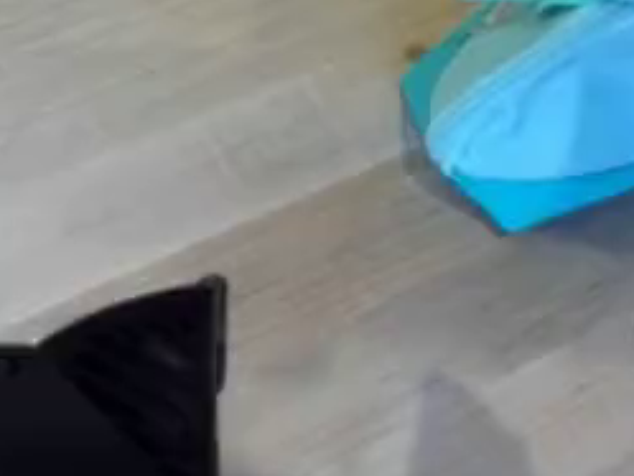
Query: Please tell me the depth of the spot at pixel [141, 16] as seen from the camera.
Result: 35.4 cm.
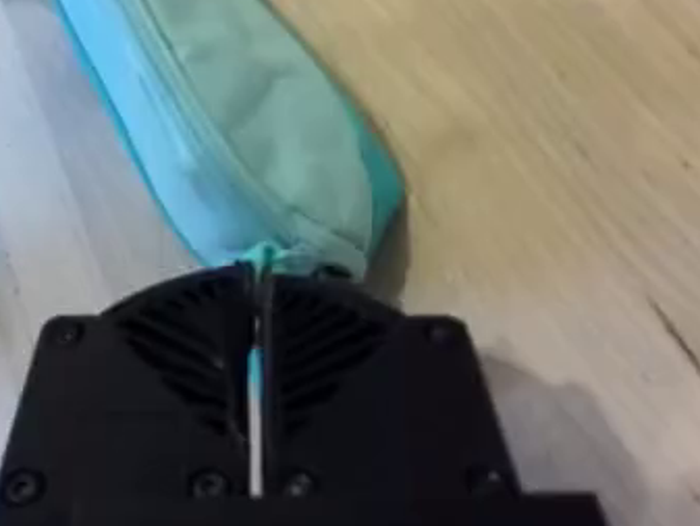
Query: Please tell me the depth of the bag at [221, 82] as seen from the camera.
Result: 23.2 cm.
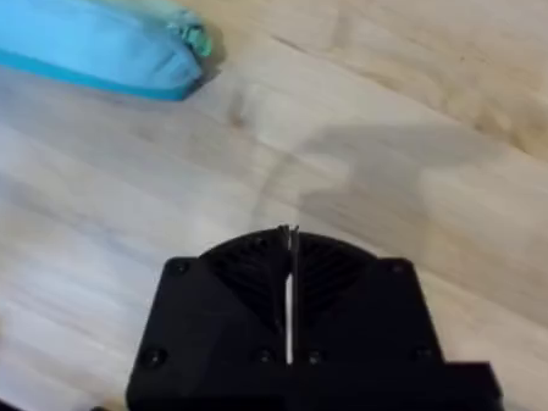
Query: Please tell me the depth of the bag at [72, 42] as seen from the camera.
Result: 35.7 cm.
